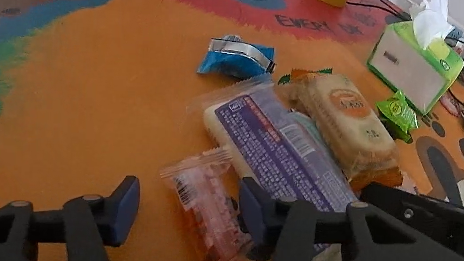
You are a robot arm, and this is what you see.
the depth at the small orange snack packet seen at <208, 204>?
15.0 centimeters
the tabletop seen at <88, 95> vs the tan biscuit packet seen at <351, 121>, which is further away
The tabletop
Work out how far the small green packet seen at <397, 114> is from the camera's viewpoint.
24.7 centimeters
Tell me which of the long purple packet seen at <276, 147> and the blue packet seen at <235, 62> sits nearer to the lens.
The long purple packet
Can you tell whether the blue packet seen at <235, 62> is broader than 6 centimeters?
No
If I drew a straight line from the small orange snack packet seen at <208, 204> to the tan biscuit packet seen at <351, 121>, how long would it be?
10.2 centimeters
